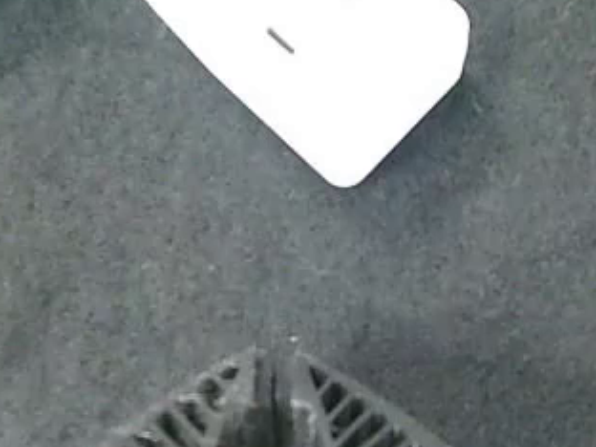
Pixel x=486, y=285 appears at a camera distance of 5.3 inches.
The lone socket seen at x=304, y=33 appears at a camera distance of 4.8 inches.
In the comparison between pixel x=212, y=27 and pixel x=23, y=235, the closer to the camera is pixel x=212, y=27.
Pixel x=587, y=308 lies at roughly 5.2 inches from the camera.
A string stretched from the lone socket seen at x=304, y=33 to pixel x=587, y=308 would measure 2.4 inches.
